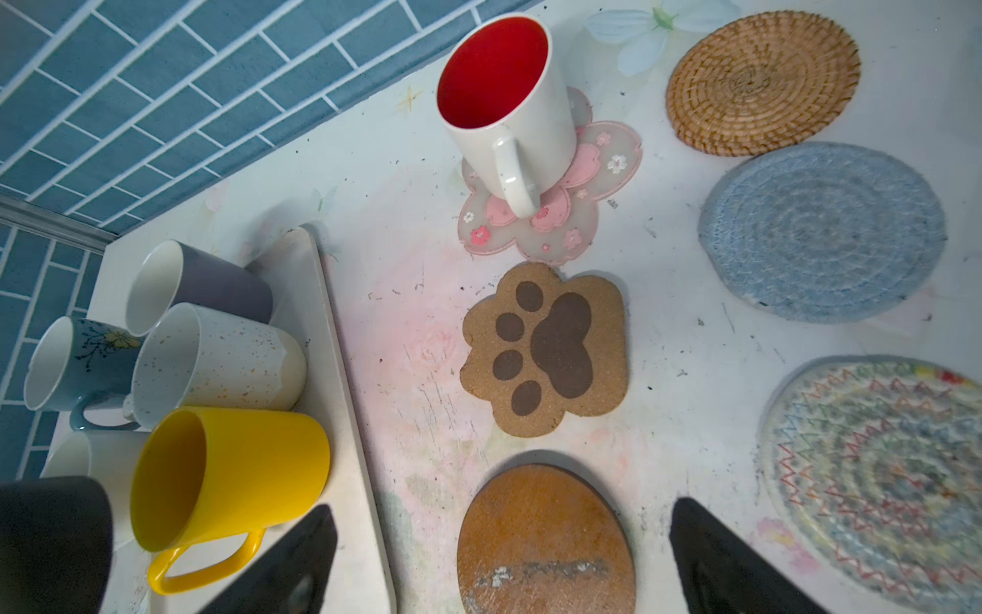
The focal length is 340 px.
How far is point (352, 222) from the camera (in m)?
0.375
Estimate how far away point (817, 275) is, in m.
0.195
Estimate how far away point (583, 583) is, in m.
0.196
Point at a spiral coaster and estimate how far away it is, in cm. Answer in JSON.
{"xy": [765, 80], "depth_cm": 23.5}
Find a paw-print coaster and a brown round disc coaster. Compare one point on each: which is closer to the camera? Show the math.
Paw-print coaster: at (543, 333), depth: about 25.2 cm
Brown round disc coaster: at (543, 555), depth: about 20.8 cm
Comparison: 20.8 < 25.2
Closer: brown round disc coaster
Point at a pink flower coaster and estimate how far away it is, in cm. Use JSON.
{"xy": [550, 237], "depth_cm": 27.2}
